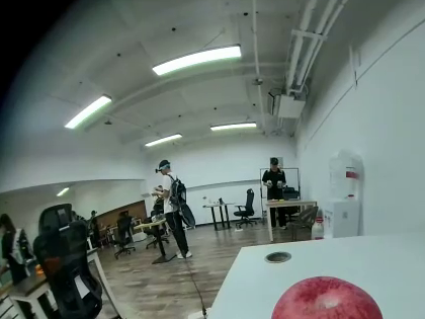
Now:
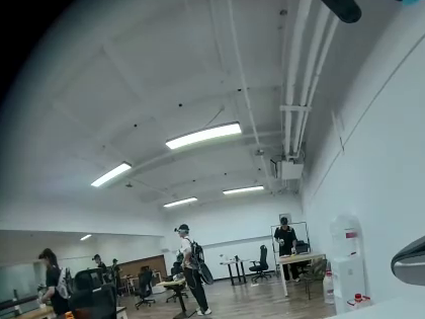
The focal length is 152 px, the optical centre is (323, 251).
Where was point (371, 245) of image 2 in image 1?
[371, 190]
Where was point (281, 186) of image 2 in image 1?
[276, 126]
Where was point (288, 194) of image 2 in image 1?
[283, 137]
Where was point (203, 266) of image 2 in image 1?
[185, 207]
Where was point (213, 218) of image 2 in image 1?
[197, 157]
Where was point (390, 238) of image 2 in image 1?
[396, 180]
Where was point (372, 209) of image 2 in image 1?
[381, 147]
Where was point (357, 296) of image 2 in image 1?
hidden
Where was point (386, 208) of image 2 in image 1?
[397, 146]
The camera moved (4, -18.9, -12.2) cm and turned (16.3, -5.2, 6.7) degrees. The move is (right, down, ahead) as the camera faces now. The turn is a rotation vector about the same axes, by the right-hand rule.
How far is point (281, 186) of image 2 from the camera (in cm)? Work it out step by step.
Match in image 1: (276, 126)
Lens distortion: too large to triangulate
Depth: about 524.1 cm
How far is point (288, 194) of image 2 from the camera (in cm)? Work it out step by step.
Match in image 1: (283, 137)
Lens distortion: too large to triangulate
Depth: about 569.6 cm
